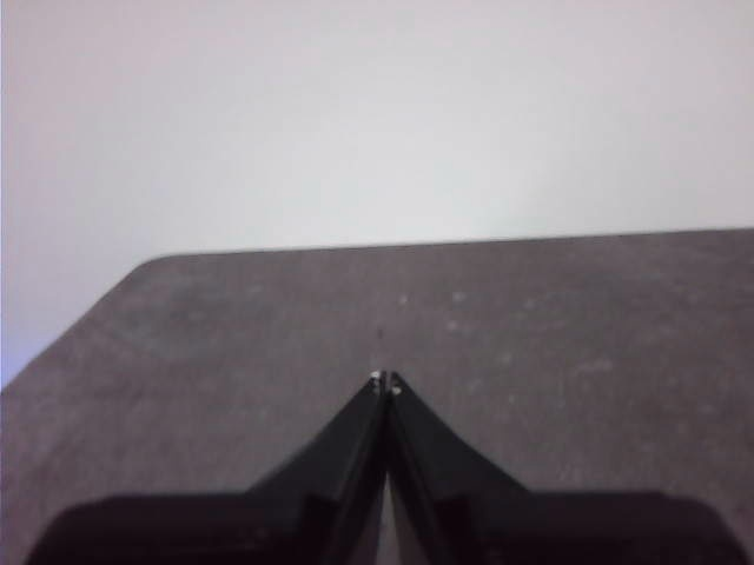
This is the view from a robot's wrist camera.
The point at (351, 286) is 0.0 cm above the tabletop.
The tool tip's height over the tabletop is 19.6 cm.
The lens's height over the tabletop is 27.4 cm.
